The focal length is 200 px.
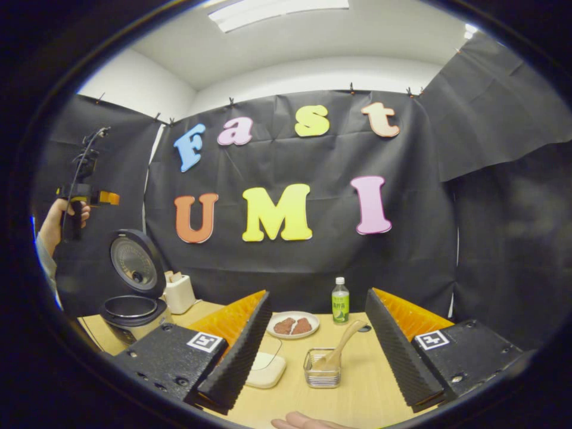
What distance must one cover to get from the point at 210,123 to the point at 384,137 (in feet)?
3.645

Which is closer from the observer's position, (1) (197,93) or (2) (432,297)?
(2) (432,297)

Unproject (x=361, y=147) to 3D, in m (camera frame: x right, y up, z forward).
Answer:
(0.372, 0.392, 0.871)

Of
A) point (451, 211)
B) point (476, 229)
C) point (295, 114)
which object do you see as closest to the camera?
point (476, 229)

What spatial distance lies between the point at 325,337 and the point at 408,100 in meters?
1.483

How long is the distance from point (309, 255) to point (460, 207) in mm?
798

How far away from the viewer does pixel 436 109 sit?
659mm

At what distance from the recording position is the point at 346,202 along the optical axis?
2.815 feet

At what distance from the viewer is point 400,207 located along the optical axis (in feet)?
2.603

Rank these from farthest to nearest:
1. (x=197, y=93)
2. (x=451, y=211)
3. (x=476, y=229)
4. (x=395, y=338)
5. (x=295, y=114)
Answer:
(x=197, y=93), (x=295, y=114), (x=451, y=211), (x=476, y=229), (x=395, y=338)

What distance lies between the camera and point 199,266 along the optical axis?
96.2cm

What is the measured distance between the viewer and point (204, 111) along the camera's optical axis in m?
1.148

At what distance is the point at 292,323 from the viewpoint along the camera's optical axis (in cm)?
61.8

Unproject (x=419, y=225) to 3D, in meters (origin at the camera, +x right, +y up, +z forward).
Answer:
(0.630, -0.058, 0.752)

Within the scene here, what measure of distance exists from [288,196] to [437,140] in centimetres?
90.2

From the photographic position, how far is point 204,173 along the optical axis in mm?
1057

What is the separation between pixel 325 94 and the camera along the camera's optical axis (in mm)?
980

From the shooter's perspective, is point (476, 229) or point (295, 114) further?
point (295, 114)

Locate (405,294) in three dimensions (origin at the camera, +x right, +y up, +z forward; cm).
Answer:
(57.8, -45.7, 73.9)

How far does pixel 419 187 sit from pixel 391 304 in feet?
2.944

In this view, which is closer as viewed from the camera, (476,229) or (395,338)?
(395,338)

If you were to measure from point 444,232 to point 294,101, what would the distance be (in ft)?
3.941

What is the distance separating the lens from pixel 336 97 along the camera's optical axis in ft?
3.165
